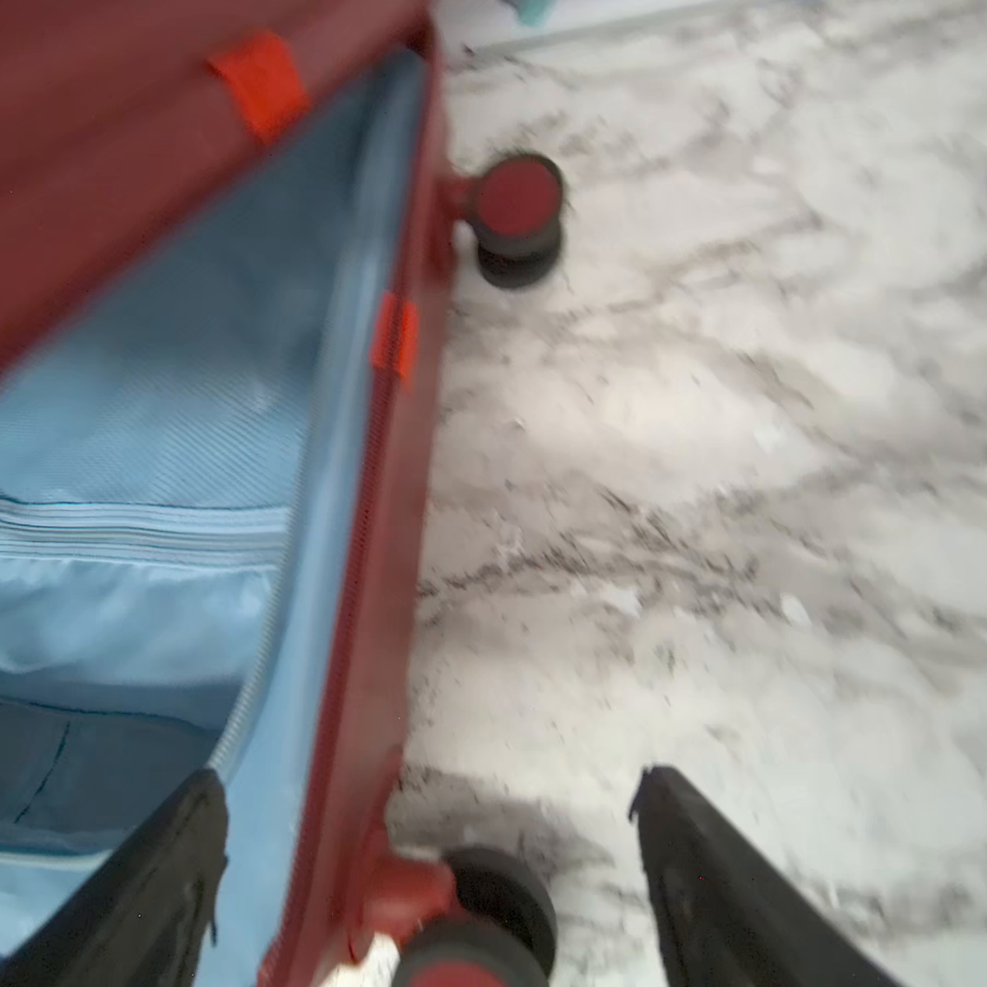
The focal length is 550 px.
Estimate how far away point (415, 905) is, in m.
0.186
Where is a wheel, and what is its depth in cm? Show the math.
Location: (464, 951)
Opposite edges: (401, 952), (529, 952)
Span in the image = 529 - 401 = 128 px
Real span ≈ 4.3 cm
Depth = focal length × real span / span in the image = 550 × 4.3 / 128 = 18.5 cm
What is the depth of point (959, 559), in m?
0.235
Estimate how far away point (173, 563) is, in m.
0.263
